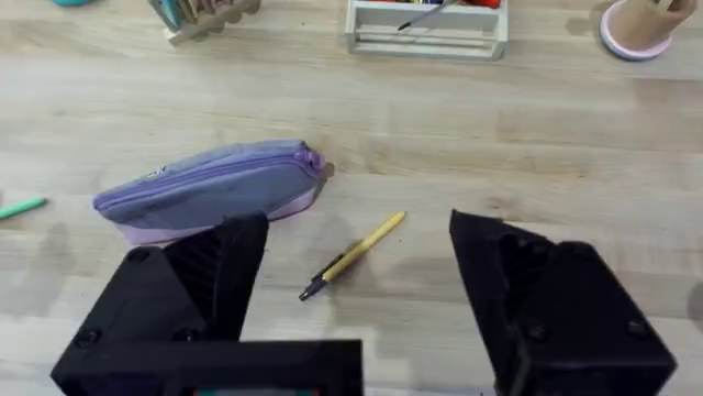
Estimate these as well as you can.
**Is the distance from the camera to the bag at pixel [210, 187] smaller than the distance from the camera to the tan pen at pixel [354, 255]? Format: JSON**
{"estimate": true}

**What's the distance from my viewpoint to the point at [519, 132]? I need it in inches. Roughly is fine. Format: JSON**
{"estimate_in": 18}

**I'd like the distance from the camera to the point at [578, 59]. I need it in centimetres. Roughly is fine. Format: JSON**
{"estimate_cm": 49}

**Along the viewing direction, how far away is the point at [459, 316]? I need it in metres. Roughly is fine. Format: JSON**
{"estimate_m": 0.42}

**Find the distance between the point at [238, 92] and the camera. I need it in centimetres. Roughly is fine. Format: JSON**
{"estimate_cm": 49}

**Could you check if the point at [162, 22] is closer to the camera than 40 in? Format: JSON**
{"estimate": true}

